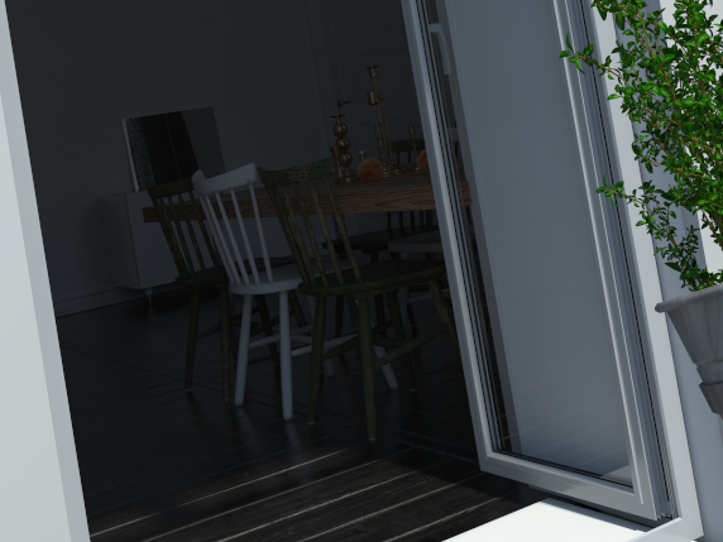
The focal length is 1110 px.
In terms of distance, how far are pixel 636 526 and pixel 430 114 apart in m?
0.98

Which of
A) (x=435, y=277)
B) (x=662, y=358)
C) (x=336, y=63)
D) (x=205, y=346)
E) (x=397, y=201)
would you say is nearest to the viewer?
(x=662, y=358)

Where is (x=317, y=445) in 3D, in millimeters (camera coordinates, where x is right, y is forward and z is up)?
(-128, 3368, -501)

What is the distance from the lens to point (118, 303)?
765 centimetres

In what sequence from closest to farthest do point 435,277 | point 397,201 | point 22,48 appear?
1. point 397,201
2. point 435,277
3. point 22,48

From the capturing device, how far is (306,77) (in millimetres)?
8401

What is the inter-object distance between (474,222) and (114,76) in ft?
27.0

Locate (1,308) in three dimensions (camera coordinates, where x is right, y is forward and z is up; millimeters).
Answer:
(-452, 1415, -47)

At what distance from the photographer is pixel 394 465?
3053 mm

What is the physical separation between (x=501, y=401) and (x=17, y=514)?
13631 mm

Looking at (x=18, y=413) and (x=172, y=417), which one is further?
(x=172, y=417)

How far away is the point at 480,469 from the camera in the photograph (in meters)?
2.73

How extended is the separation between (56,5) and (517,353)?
927cm

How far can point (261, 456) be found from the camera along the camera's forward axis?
335cm

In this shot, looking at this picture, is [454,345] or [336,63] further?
[336,63]

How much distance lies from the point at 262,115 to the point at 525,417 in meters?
7.95

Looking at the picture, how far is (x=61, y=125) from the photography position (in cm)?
744

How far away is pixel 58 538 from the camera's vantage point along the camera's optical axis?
1465mm

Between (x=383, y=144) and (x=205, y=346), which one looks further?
(x=205, y=346)

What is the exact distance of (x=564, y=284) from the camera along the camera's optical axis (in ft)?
52.1

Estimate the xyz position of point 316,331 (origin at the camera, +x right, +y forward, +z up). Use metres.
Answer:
(-0.14, 3.58, -0.19)

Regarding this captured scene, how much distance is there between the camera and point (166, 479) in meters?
3.28

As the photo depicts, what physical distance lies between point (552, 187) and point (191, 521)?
13670 millimetres
